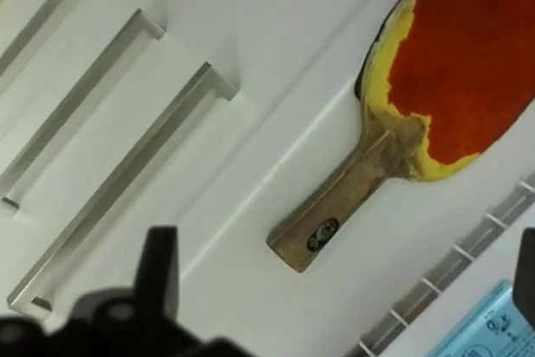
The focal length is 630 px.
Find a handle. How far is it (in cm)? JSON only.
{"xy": [304, 232], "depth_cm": 38.8}
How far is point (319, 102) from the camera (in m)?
0.379
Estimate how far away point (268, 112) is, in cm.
43.7
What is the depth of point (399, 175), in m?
0.408
